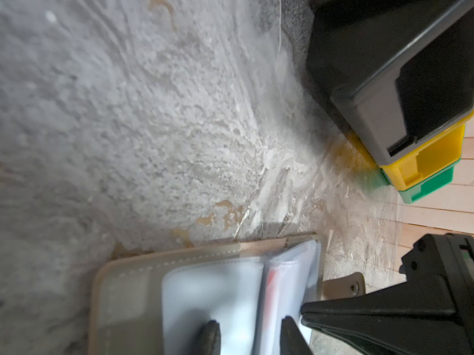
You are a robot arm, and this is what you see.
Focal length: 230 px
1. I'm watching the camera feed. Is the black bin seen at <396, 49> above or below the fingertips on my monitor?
Above
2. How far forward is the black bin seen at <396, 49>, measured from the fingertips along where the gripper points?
Around 2.0 inches
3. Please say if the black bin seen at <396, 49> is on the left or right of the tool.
Right
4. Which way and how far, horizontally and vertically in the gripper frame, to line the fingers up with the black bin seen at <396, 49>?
2.5 inches right; 3.8 inches up
